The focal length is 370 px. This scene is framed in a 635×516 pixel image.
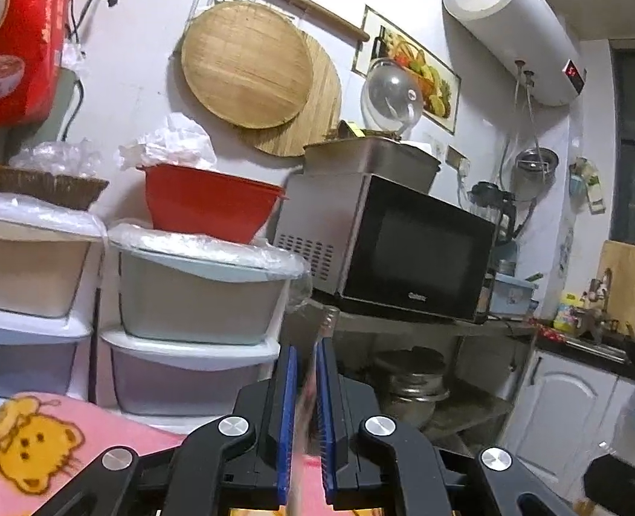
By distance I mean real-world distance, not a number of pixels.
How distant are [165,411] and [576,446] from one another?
153.6 cm

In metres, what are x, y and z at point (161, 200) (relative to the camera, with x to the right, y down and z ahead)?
(-0.276, -0.103, 0.615)

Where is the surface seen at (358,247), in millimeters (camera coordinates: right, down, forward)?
(82, -21, 740)

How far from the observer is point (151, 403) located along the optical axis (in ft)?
1.94

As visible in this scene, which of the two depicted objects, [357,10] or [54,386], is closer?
[54,386]

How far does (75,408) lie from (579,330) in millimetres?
2068

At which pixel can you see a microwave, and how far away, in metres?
(417, 251), 0.794 metres

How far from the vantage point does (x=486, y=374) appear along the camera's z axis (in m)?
1.54

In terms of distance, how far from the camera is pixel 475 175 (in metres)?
1.56

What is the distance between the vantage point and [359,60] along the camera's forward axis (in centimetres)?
111.5

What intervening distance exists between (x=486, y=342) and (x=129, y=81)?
5.567 feet

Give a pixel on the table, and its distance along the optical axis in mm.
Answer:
(19,463), 291 mm

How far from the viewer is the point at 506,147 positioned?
1.65 meters

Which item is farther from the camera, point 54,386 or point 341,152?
point 341,152

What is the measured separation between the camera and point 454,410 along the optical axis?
1229 millimetres

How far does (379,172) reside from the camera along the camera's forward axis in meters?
0.78

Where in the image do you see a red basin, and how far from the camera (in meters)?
(206,203), 0.611 meters

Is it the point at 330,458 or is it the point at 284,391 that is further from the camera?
the point at 284,391

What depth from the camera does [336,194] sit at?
2.654 feet

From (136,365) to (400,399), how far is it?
27.04 inches
